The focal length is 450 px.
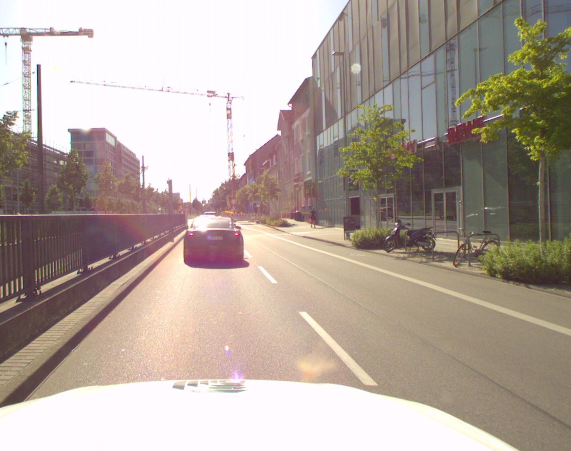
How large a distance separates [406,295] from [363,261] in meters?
6.15

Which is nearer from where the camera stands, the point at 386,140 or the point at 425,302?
the point at 425,302

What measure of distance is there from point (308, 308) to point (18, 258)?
4404 mm

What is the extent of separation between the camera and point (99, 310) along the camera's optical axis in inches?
236

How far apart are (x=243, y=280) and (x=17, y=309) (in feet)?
20.0

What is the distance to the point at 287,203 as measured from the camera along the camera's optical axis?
64.5 meters

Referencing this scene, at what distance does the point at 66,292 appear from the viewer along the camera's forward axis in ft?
18.8

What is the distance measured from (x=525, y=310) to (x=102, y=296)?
22.1ft

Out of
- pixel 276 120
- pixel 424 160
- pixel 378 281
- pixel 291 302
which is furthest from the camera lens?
pixel 276 120

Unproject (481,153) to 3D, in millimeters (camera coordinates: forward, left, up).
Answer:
(20144, -7786, 2979)

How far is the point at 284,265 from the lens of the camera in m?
13.2

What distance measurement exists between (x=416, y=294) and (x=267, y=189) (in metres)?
47.4

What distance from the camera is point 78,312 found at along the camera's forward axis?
5804mm

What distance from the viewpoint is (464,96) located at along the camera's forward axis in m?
12.5

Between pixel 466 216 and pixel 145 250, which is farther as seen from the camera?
pixel 466 216

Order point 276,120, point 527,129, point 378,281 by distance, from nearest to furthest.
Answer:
point 378,281 < point 527,129 < point 276,120

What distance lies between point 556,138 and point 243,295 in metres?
7.05

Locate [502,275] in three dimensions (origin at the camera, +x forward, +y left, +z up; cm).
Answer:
(1129, -476, -111)

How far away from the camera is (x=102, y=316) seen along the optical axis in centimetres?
604

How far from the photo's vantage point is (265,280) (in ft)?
33.6

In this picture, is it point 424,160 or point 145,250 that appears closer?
point 145,250

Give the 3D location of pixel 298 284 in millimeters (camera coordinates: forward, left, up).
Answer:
(9696, -184, -1242)

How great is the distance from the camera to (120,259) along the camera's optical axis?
9.36m
